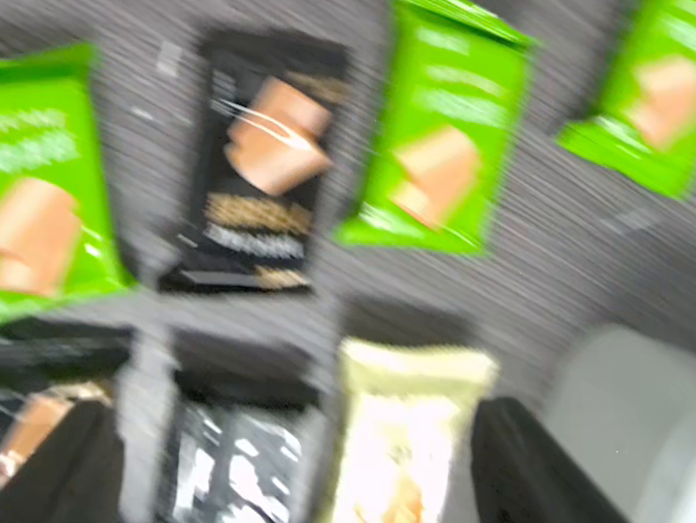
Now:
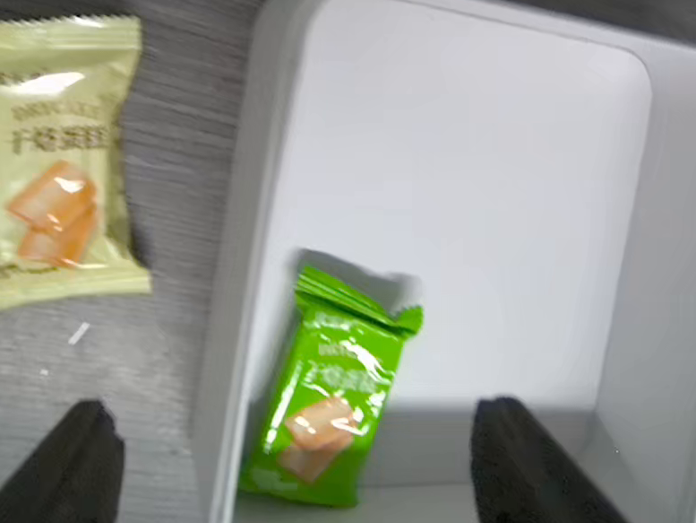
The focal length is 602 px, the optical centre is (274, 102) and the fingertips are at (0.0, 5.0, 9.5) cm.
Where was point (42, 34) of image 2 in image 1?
[416, 361]
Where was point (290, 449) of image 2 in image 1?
out of view
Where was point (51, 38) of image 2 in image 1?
[422, 365]
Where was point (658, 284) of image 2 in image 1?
out of view
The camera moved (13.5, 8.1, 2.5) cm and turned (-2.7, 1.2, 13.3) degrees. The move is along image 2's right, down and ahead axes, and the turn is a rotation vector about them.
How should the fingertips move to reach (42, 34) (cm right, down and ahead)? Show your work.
In image 1: (416, 361)
Lens distortion: small
Corrected for the turn = (416, 361) rotated by (2.7, -1.2, -13.3) degrees = (452, 290)
Shift in x = 452 - 42 = 410 px
Pixels from centre = 452 - 274 = 178 px
Depth = (focal length * move right - pixels from centre * move ahead) / shift = (602 * 13.5 - 178 * 2.5) / 410 = (8127 - 445) / 410 = 7682 / 410 = 18.7 cm
Right of the camera = (x - centre x) * depth / focal length = (42 - 274) * 18.7 / 602 = -7.2 cm
Down from the camera = (y - centre y) * depth / focal length = (34 - 102) * 18.7 / 602 = -2.1 cm
Offset = (right, down, depth) - fingertips = (-7.2, -2.1, 18.7) - (0.0, 5.0, 9.5) = (-7.2, -7.1, 9.2) cm
Would closing now pinch that exact spot? no
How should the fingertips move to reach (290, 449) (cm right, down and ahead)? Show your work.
In image 1: out of view, so can't triangulate
Depth by eye ≈ 20.9 cm
Right of the camera ≈ 0.5 cm
Down from the camera ≈ 11.3 cm
Offset = (right, down, depth) - fingertips = (0.5, 11.3, 20.9) - (0.0, 5.0, 9.5) = (0.5, 6.3, 11.4) cm
Would closing now pinch that exact spot? no
